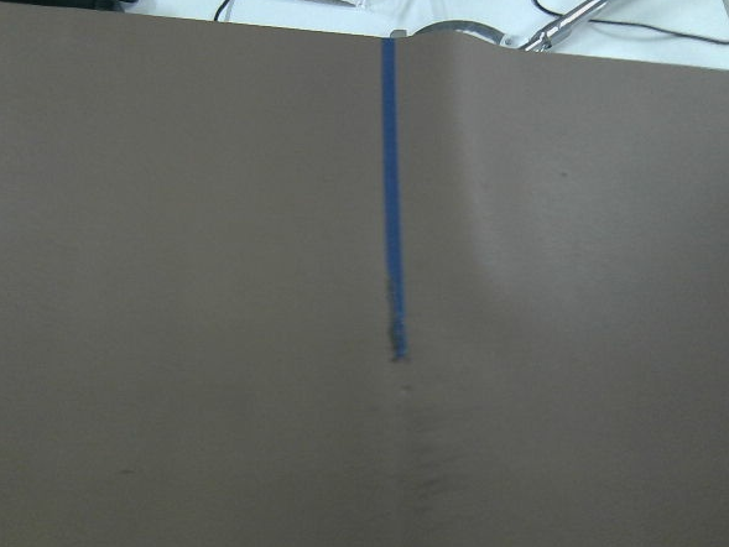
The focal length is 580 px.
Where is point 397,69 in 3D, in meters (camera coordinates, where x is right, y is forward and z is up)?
(0.025, 0.431, 0.151)

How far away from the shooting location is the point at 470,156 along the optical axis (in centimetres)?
40.2

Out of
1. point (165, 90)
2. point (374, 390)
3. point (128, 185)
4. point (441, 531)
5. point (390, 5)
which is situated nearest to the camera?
point (441, 531)

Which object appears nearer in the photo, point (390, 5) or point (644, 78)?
point (644, 78)

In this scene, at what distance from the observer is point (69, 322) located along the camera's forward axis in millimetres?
323

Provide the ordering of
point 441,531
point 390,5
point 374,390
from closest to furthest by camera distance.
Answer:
point 441,531
point 374,390
point 390,5

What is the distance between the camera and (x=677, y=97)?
446 millimetres

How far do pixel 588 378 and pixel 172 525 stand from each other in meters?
0.242

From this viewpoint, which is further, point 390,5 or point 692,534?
point 390,5

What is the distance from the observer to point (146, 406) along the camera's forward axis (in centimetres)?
30.7

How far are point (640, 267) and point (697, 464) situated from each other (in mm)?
123

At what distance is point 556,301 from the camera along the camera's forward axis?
35.9 cm

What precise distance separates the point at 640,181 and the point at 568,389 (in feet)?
0.550

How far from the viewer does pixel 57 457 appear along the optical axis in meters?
0.292

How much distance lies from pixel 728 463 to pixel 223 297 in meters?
0.302

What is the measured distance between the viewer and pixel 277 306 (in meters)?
0.340

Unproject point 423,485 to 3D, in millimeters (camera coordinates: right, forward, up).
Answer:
(31, 303, -112)

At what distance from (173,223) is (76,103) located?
0.392 ft

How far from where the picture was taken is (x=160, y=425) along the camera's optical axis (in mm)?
304

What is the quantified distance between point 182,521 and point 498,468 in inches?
6.57

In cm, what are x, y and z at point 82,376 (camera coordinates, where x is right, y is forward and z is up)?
(-15.4, 31.1, -5.6)

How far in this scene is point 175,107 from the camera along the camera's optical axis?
1.300ft
